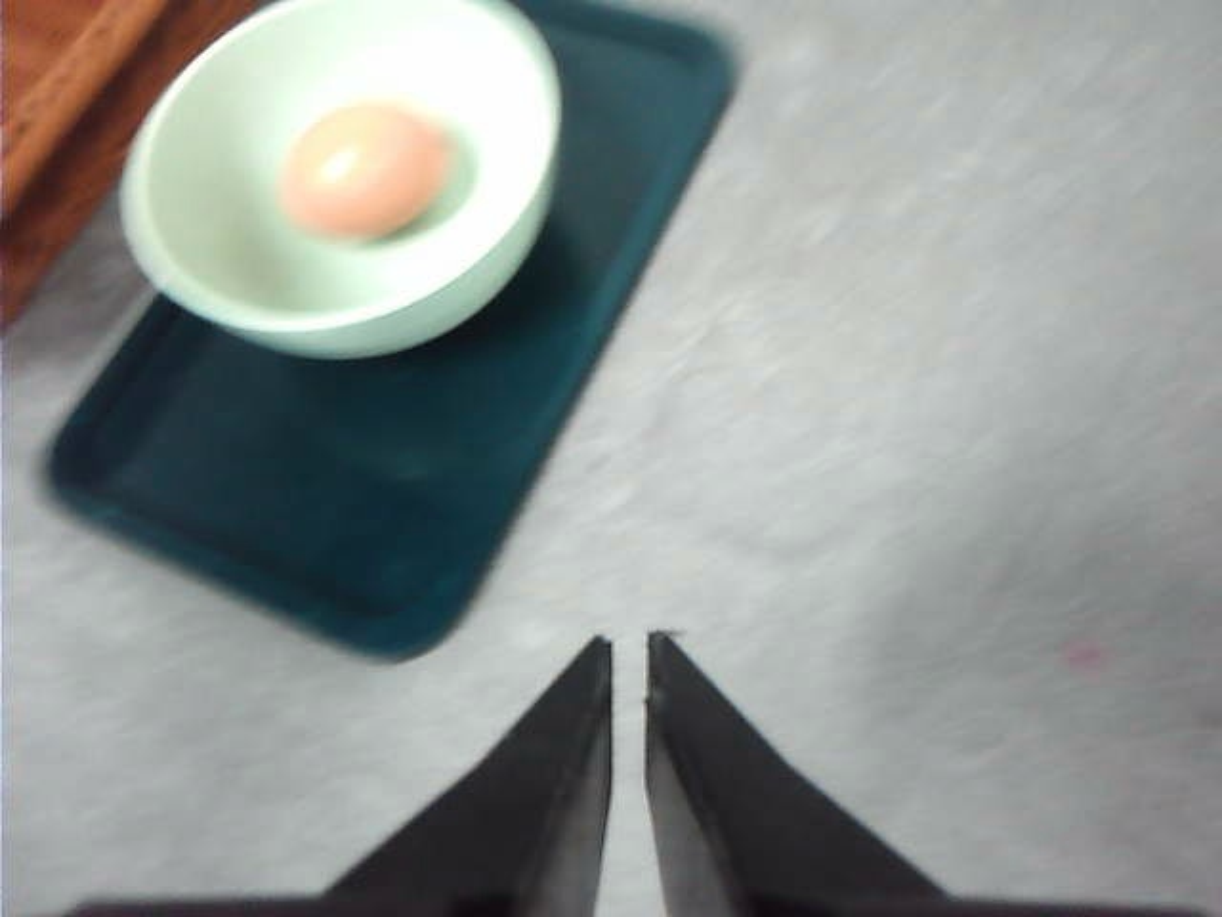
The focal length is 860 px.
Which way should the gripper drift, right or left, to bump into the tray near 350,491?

left

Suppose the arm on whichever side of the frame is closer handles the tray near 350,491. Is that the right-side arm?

no

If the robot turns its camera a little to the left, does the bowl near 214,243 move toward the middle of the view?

yes

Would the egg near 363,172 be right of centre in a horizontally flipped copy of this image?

yes

